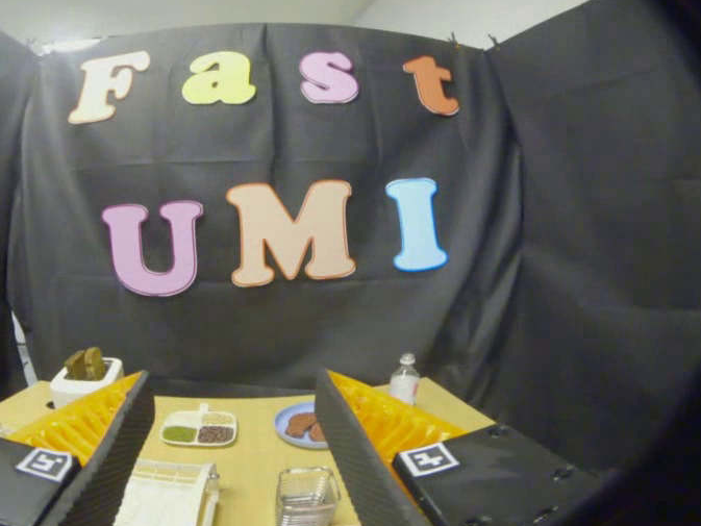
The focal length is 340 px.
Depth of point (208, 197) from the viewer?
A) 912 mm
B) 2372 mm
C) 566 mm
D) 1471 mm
A
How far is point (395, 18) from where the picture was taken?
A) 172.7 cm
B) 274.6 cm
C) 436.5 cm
A
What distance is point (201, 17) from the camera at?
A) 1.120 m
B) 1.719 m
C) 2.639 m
B
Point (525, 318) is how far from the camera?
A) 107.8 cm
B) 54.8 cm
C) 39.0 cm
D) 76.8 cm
A
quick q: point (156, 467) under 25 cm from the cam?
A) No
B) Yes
A
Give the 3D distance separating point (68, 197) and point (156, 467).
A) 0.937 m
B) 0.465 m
A
